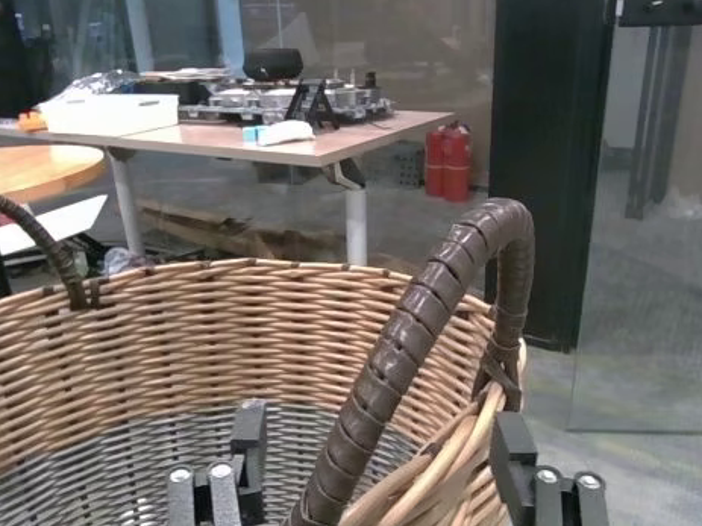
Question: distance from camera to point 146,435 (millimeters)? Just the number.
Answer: 419

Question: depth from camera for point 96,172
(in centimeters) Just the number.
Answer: 126.5

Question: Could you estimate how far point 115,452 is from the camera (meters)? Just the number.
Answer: 0.408

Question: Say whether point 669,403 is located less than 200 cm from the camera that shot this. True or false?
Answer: true

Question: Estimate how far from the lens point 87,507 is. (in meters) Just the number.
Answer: 0.396

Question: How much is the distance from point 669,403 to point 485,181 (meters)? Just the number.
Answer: 0.838

